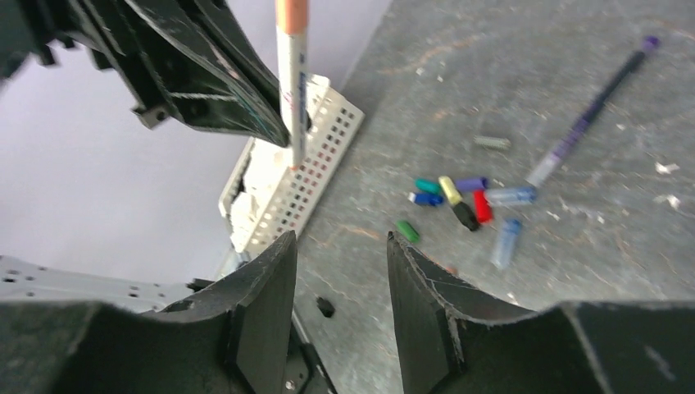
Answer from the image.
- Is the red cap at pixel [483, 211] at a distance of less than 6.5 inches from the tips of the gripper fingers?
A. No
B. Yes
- A. No
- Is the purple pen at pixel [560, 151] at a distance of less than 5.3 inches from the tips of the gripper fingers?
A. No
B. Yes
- A. No
